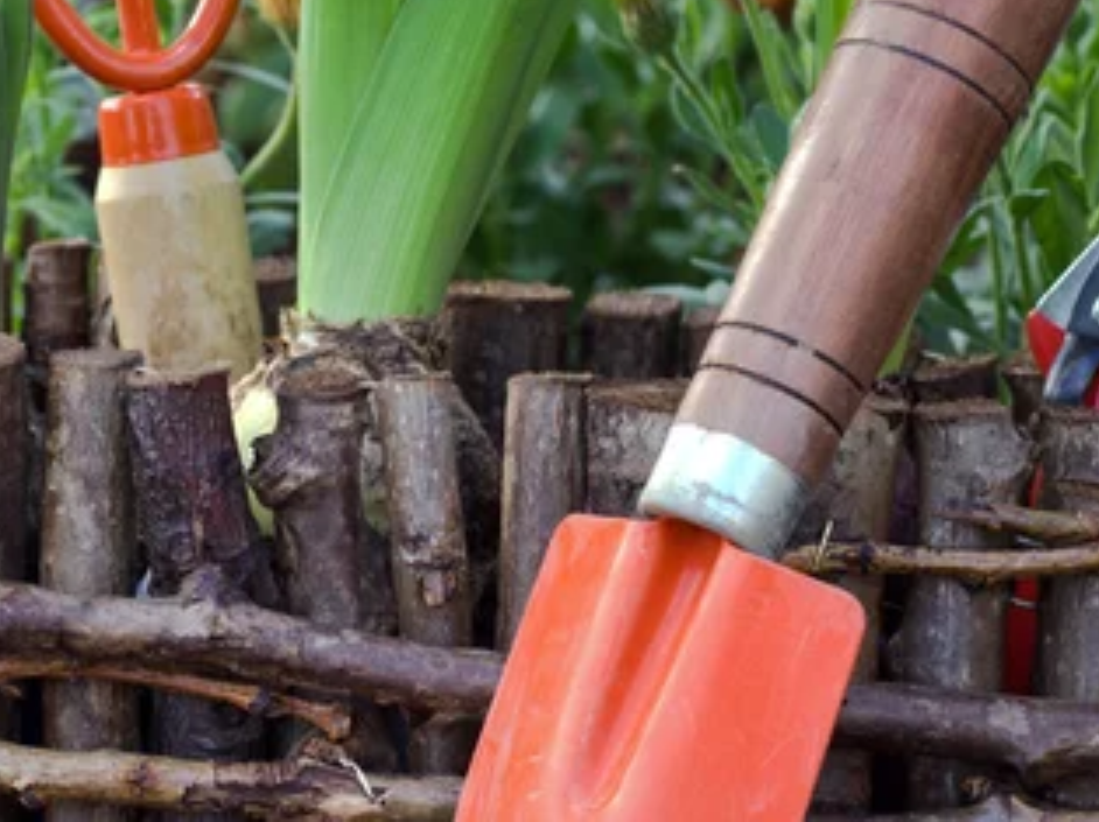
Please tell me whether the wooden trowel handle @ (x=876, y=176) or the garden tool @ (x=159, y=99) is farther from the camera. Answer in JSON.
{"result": "garden tool"}

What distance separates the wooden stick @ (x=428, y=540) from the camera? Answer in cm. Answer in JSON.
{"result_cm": 67.0}

